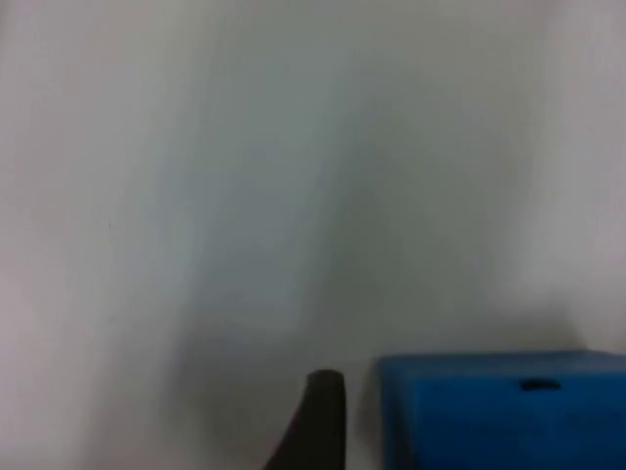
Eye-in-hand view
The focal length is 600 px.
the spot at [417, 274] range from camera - 15.9 cm
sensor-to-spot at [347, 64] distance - 16.2 cm
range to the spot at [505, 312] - 15.7 cm
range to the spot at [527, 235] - 16.2 cm
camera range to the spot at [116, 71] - 17.3 cm
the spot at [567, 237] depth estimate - 16.2 cm
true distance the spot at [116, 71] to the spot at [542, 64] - 11.6 cm
